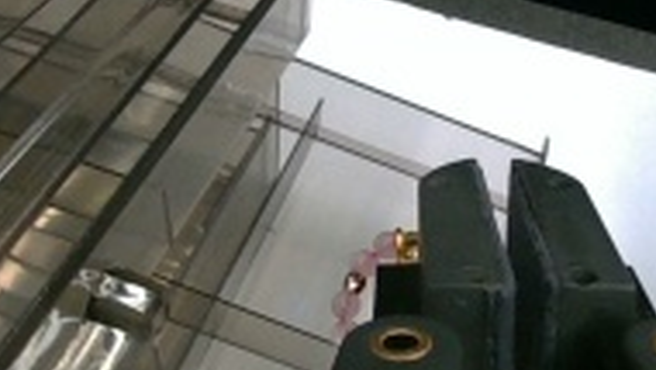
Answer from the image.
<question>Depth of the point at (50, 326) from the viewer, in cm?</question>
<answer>I'd estimate 12.6 cm.</answer>
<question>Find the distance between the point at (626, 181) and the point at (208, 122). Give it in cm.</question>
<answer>Estimated: 18.3 cm.</answer>
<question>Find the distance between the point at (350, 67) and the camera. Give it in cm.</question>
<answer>That's 30.3 cm.</answer>
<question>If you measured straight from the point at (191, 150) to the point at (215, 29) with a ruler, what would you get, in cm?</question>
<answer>Around 2.6 cm, point to point.</answer>
